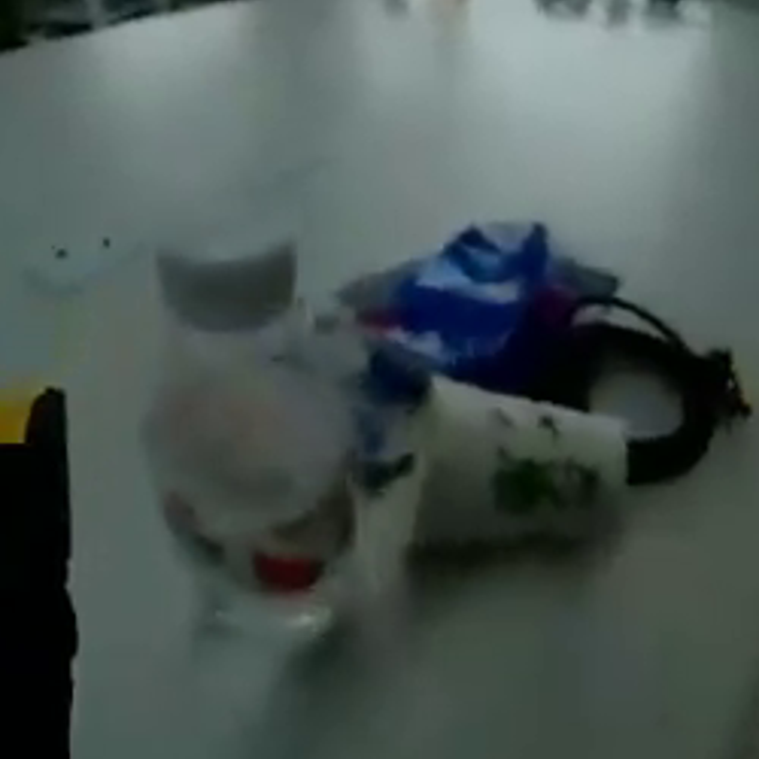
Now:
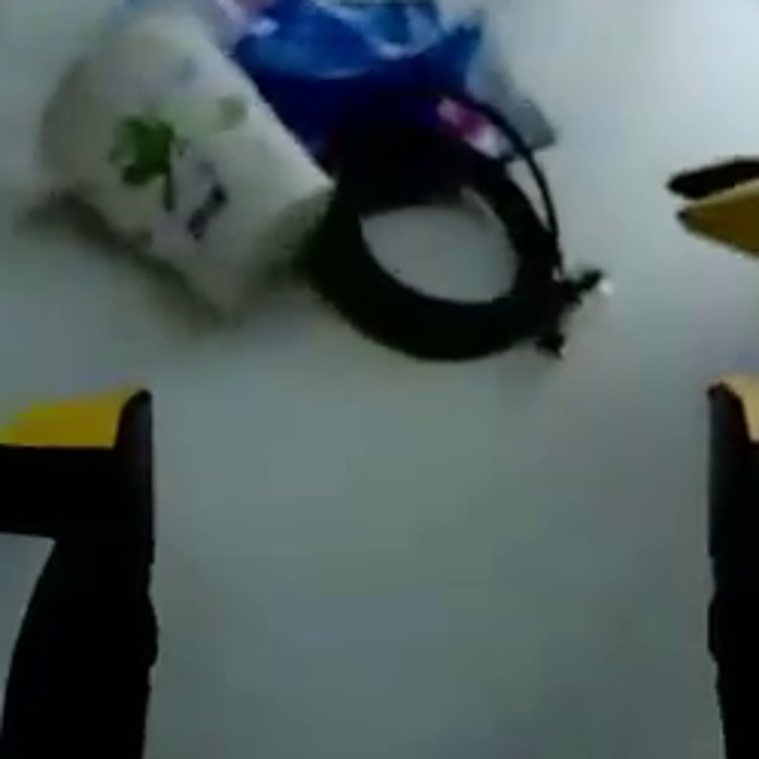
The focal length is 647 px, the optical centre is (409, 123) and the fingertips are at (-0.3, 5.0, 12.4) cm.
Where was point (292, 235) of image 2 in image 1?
[620, 464]
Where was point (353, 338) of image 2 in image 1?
[644, 493]
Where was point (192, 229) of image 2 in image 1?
[583, 507]
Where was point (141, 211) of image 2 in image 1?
[534, 522]
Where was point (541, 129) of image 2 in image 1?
[606, 279]
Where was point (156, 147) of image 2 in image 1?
[531, 480]
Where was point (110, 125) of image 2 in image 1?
[484, 488]
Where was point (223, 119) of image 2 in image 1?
[551, 432]
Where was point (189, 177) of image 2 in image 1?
[565, 481]
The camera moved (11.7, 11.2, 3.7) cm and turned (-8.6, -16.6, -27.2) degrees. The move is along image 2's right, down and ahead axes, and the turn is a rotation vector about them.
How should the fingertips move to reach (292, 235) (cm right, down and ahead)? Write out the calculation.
Same point in image 1: (620, 464)
Lens distortion: large, but it mostly cancels out here
Corrected for the turn = (620, 464) rotated by (8.6, 16.6, 27.2) degrees = (647, 481)
Shift in x = 647 - 292 = 355 px
Pixels from centre = 647 - 409 = 238 px
Depth = (focal length · move right - pixels from centre · move ahead) / shift = (647 · 11.7 - 238 · 3.7) / 355 = (7569.9 - 880.6) / 355 = 6689.3 / 355 = 18.8 cm
Right of the camera = (x - centre x) · depth / focal length = (292 - 409) · 18.8 / 647 = -3.4 cm
Down from the camera = (y - centre y) · depth / focal length = (235 - 123) · 18.8 / 647 = 3.3 cm
From the fingertips = (right, down, depth) - fingertips = (-3.4, 3.3, 18.8) - (-0.3, 5.0, 12.4) = (-3.1, -1.7, 6.4) cm
Between the fingers? no
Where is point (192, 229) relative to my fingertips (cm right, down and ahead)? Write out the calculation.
Same point in image 1: (583, 507)
Lens distortion: large, but it mostly cancels out here
Corrected for the turn = (583, 507) rotated by (8.6, 16.6, 27.2) degrees = (591, 491)
Shift in x = 591 - 192 = 399 px
Pixels from centre = 591 - 409 = 182 px
Depth = (focal length · move right - pixels from centre · move ahead) / shift = (647 · 11.7 - 182 · 3.7) / 399 = (7569.9 - 673.4) / 399 = 6896.5 / 399 = 17.3 cm
Right of the camera ≈ -6.1 cm
Down from the camera ≈ 3.0 cm
From the fingertips = (right, down, depth) - fingertips = (-6.1, 3.0, 17.3) - (-0.3, 5.0, 12.4) = (-5.8, -2.0, 4.9) cm
Between the fingers? no
